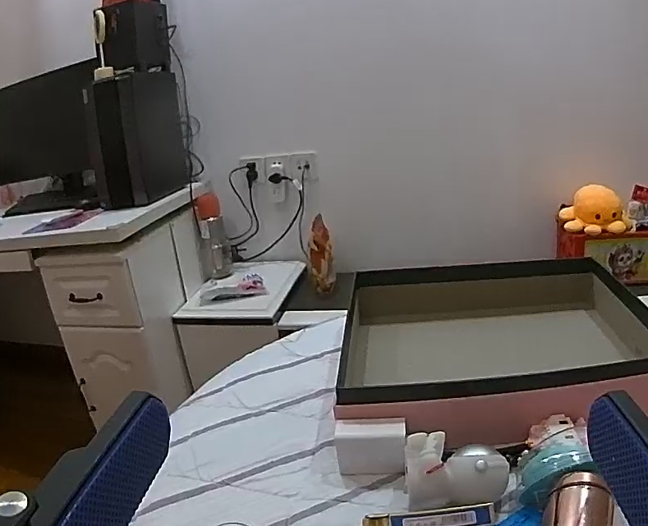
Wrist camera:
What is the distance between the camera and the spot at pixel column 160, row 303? 1.29 metres
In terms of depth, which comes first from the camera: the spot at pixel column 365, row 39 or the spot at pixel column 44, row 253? the spot at pixel column 44, row 253
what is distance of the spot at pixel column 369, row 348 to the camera 0.50 metres
